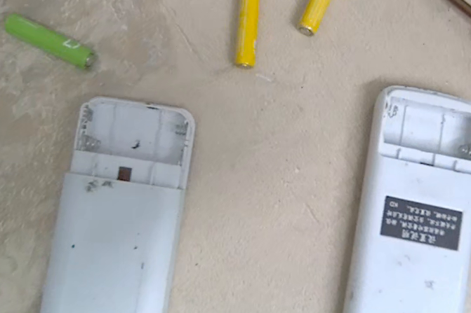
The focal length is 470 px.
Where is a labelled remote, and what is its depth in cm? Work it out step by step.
Position in the image: (407, 236)
Edge pixels: (355, 235), (469, 252)
Size in pixels = sqrt((469 - 355)^2 + (252 - 235)^2) = 115 px
Physical size: about 5.4 cm
Distance = focal length * physical size / size in pixels = 470 * 5.4 / 115 = 22.1 cm
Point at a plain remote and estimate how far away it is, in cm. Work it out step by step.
Position in the image: (109, 257)
Edge pixels: (51, 246), (174, 265)
Size in pixels = sqrt((174 - 51)^2 + (265 - 246)^2) = 124 px
Physical size: about 5.4 cm
Distance = focal length * physical size / size in pixels = 470 * 5.4 / 124 = 20.5 cm
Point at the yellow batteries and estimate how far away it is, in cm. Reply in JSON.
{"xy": [246, 22], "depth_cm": 23.7}
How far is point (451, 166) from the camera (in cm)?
22.8
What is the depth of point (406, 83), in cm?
24.8
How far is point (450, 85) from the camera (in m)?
0.250
